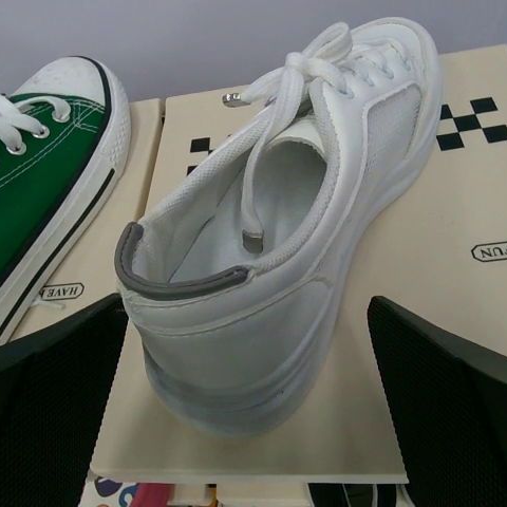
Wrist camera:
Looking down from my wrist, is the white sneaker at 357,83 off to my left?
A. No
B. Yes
A
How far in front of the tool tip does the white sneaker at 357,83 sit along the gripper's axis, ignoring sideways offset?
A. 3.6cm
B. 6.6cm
B
